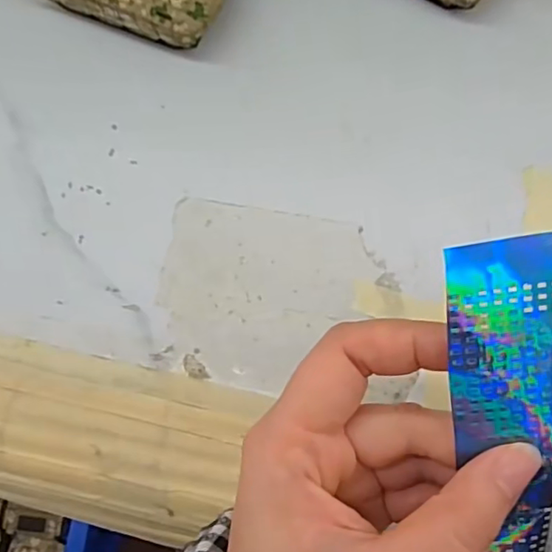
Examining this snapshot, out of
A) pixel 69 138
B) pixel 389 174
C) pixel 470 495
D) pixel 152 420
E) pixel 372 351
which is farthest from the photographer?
pixel 69 138

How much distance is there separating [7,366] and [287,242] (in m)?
0.144

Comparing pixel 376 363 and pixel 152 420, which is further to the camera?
pixel 152 420

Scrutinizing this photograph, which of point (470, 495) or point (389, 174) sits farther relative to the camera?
point (389, 174)

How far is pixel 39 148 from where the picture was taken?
0.325 m

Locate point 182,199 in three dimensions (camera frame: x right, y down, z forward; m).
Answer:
(-0.043, -0.033, 0.303)

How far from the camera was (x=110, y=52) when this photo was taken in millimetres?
329

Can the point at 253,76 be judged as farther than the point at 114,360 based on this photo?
Yes

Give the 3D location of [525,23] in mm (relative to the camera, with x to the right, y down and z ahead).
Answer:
(122, -117, 303)

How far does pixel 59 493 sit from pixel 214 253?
0.438 feet

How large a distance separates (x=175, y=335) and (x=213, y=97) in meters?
0.119

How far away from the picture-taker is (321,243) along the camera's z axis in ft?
0.939

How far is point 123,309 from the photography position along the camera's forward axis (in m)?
0.290

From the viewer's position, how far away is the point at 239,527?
16.3 cm

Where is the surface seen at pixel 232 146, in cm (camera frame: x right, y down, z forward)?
(-1.9, -5.8, 30.8)

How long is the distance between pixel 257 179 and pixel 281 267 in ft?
0.149

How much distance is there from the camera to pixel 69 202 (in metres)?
0.312

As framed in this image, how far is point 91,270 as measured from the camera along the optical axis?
29.9 centimetres

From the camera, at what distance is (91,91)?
1.073 ft

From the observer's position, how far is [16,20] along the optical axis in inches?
13.52

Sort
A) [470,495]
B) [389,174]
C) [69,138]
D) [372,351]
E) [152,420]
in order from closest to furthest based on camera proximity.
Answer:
[470,495] < [372,351] < [152,420] < [389,174] < [69,138]

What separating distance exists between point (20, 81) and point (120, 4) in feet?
0.223
